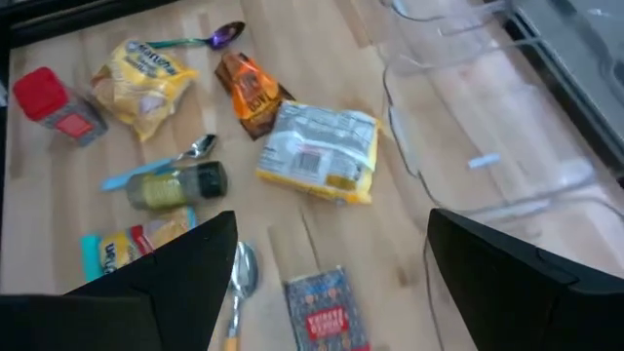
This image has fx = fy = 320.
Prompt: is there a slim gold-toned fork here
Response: Nope

Prompt: I'm checking: the small patterned box further than 20cm from the camera?
Response: Yep

Prompt: Estimate the real-world distance between the spot at (170, 234) and the spot at (300, 24). Report lengths in cm. Reply in plain English.
Response: About 35.1cm apart.

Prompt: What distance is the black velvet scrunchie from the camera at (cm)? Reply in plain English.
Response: There isn't a black velvet scrunchie in this view.

